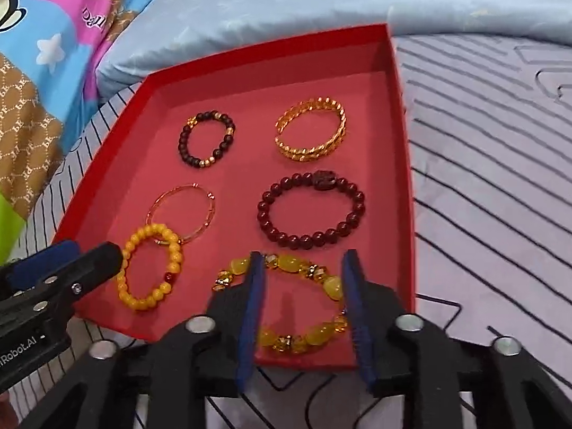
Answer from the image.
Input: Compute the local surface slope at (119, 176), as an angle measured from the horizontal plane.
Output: 89°.
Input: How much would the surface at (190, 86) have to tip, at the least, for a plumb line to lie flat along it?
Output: 5°.
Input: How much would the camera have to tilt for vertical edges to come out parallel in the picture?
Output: 53°.
